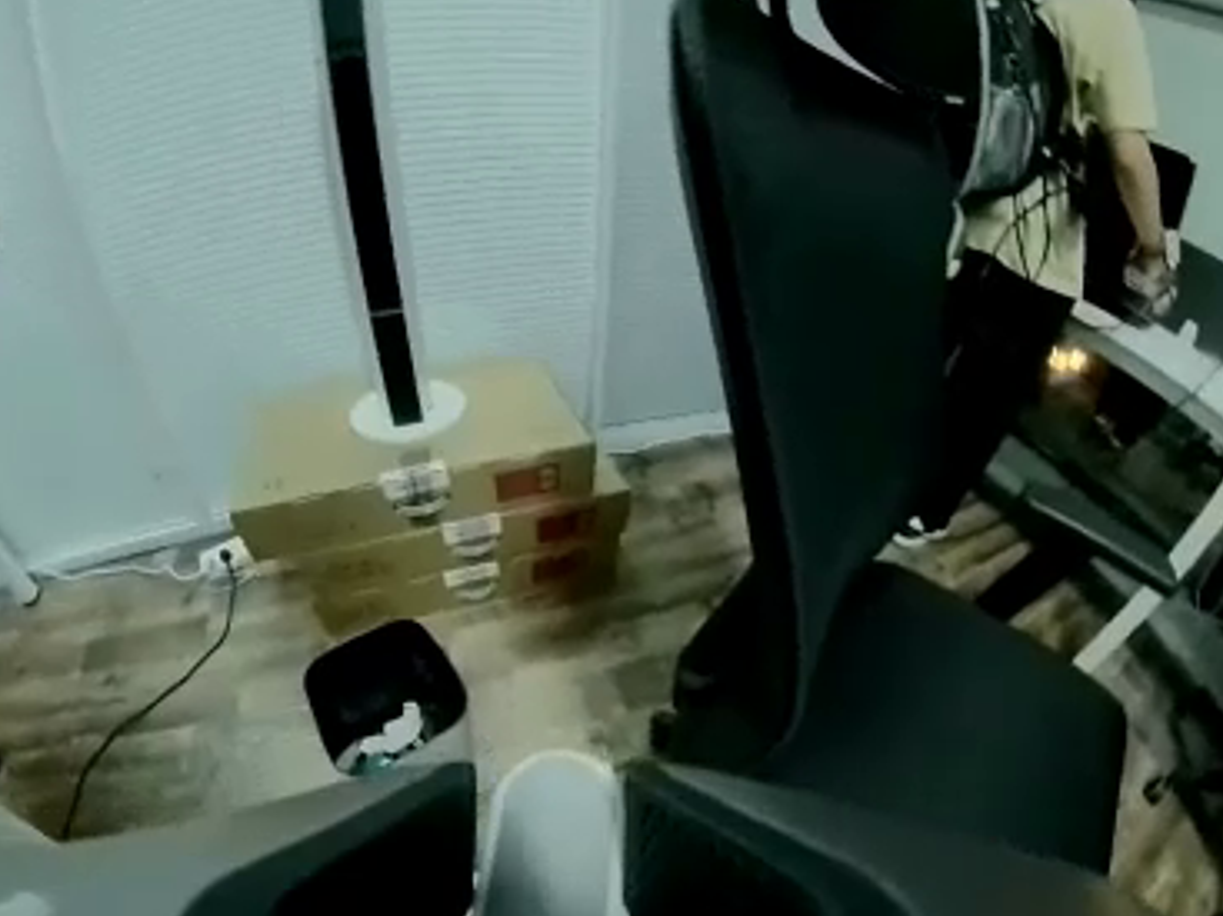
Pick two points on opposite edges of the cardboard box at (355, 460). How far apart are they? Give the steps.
Physical size ≈ 67.3 cm
Endpoints: (237, 484), (573, 417)
Size in the image = √((573 - 237)² + (484 - 417)²) = 343 px
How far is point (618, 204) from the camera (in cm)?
110.5
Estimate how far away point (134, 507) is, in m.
1.154
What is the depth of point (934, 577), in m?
1.196
